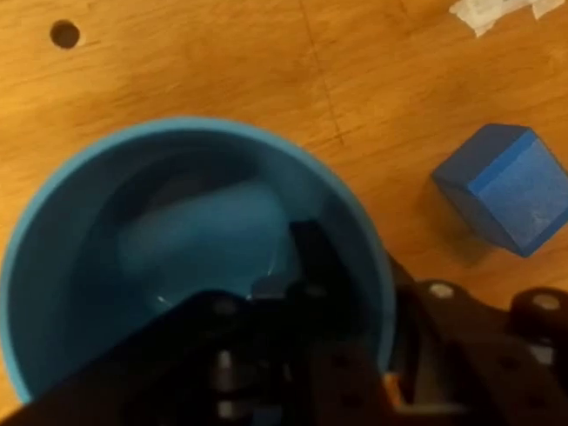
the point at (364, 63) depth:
22.8 centimeters
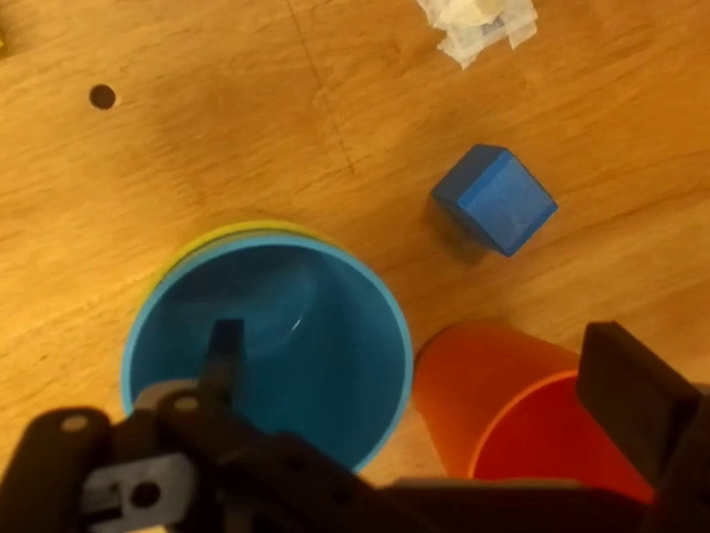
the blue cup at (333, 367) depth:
21.9 centimeters
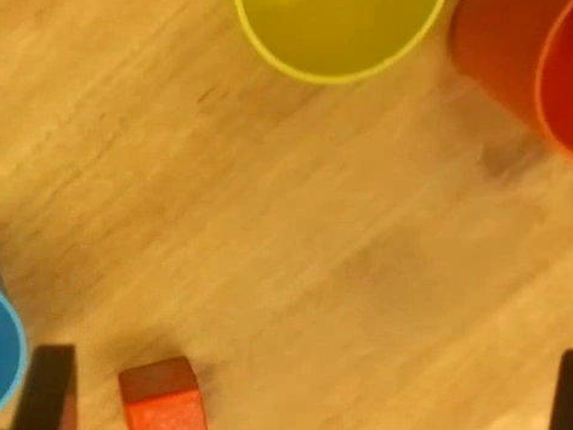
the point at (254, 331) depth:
45.4 centimeters
